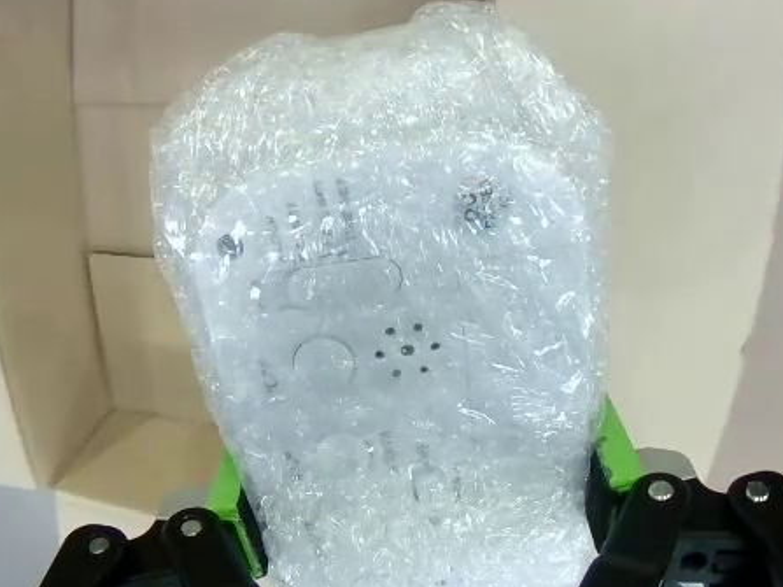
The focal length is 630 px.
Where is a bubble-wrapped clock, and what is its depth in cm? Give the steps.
Position in the image: (379, 319)
Opposite edges: (190, 334), (603, 307)
Size in pixels = √((603 - 190)² + (334 - 307)²) = 414 px
Actual size ≈ 7.3 cm
Depth = focal length · actual size / size in pixels = 630 · 7.3 / 414 = 11.1 cm
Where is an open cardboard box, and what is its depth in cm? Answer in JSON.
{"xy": [20, 197], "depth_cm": 31.4}
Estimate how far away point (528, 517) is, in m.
0.12
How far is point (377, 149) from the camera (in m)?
0.10
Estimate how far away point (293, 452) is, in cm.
11.3
